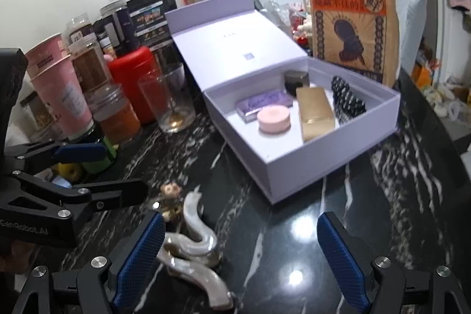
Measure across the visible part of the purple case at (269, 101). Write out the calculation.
Actual size ≈ 9.6 cm
Endpoints: (238, 113), (289, 94)
Size in the image = √((289 − 238)² + (113 − 94)²) = 54 px
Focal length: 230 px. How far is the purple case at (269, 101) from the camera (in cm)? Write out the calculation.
Distance = focal length × actual size ÷ size in the image = 230 × 9.6 ÷ 54 = 40.9 cm
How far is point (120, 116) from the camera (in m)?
0.39
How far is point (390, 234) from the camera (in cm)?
18.3
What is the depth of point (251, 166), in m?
0.28
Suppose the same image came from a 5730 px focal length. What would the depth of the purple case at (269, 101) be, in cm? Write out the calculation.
Distance = focal length × actual size ÷ size in the image = 5730 × 9.6 ÷ 54 = 1018.7 cm
